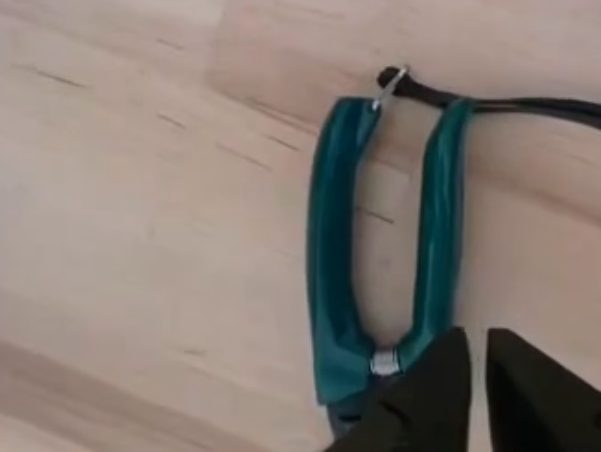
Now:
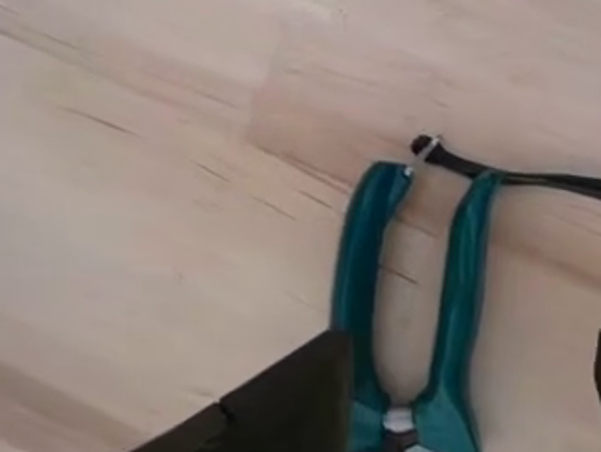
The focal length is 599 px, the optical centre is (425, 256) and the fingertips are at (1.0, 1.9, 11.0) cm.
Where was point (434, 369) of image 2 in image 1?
[416, 310]
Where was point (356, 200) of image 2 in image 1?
[323, 140]
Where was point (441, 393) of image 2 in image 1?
[426, 335]
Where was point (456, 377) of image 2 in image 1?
[440, 316]
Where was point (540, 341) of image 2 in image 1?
[525, 274]
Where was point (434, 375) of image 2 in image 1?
[417, 318]
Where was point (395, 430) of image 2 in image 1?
[381, 374]
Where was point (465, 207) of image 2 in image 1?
[436, 141]
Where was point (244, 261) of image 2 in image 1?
[215, 213]
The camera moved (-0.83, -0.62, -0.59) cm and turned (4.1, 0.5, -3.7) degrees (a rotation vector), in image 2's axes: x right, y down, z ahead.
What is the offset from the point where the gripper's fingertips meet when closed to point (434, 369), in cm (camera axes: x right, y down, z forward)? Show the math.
Match in image 1: (416, 310)
Lens distortion: small
Without the rotation = (416, 310) rotated by (-4.1, -0.5, 3.7) degrees = (406, 353)
Shift in x = 406 − 434 = -28 px
Pixels from centre = 406 − 425 = -19 px
Depth = (focal length × move right − pixels from centre × move ahead) / shift = (599 × (-0.83) − (-19) × (-0.59)) / (-28) = (-497.17 − 11.21) / (-28) = -508.38 / (-28) = 18.2 cm
Right of the camera = (x − centre x) × depth / focal length = (434 − 425) × 18.2 / 599 = 0.3 cm
Down from the camera = (y − centre y) × depth / focal length = (369 − 256) × 18.2 / 599 = 3.4 cm
From the fingertips = (right, down, depth) − fingertips = (0.3, 3.4, 18.2) − (1.0, 1.9, 11.0) = (-0.7, 1.5, 7.2) cm
Between the fingers? no
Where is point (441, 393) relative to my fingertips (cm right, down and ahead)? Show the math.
Match in image 1: (426, 335)
Lens distortion: small
Without the rotation = (426, 335) rotated by (-4.1, -0.5, 3.7) degrees = (414, 379)
Shift in x = 414 − 441 = -27 px
Pixels from centre = 414 − 425 = -11 px
Depth = (focal length × move right − pixels from centre × move ahead) / shift = (599 × (-0.83) − (-11) × (-0.59)) / (-27) = (-497.17 − 6.49) / (-27) = -503.66 / (-27) = 18.7 cm
Right of the camera = (x − centre x) × depth / focal length = (441 − 425) × 18.7 / 599 = 0.5 cm
Down from the camera = (y − centre y) × depth / focal length = (393 − 256) × 18.7 / 599 = 4.3 cm
From the fingertips = (right, down, depth) − fingertips = (0.5, 4.3, 18.7) − (1.0, 1.9, 11.0) = (-0.5, 2.4, 7.7) cm
Between the fingers? no
